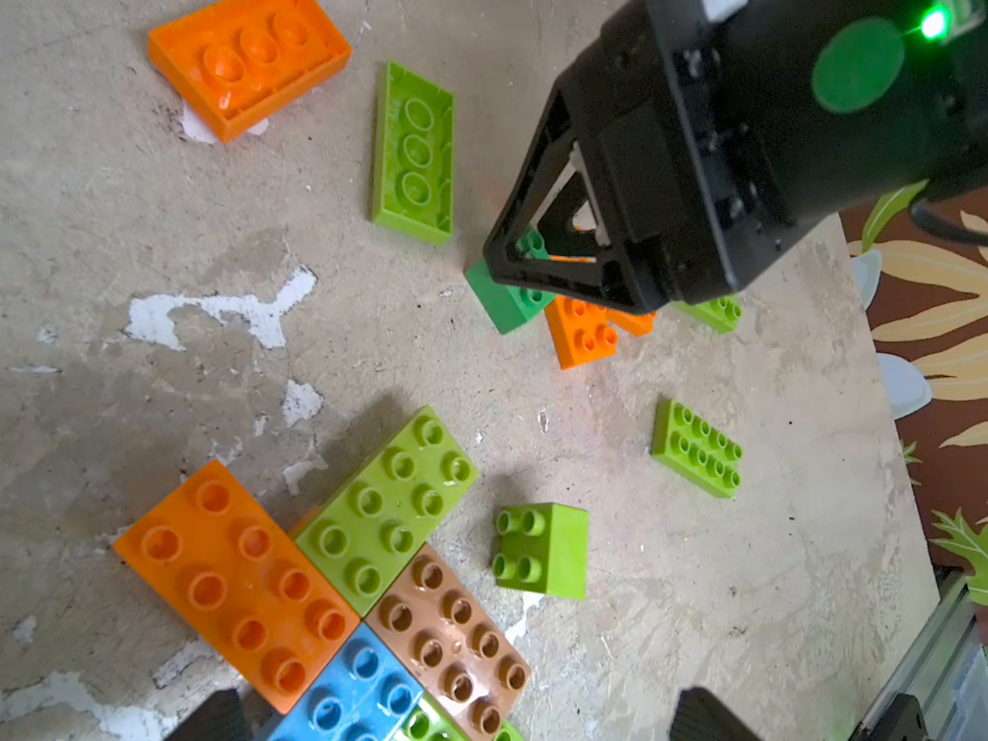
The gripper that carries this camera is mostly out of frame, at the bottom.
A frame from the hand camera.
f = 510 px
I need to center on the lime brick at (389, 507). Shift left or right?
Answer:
Left
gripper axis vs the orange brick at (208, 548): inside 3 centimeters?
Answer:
No
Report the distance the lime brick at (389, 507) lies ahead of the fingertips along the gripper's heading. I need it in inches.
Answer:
About 3.1 inches
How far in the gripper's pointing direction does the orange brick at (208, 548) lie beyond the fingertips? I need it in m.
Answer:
About 0.047 meters
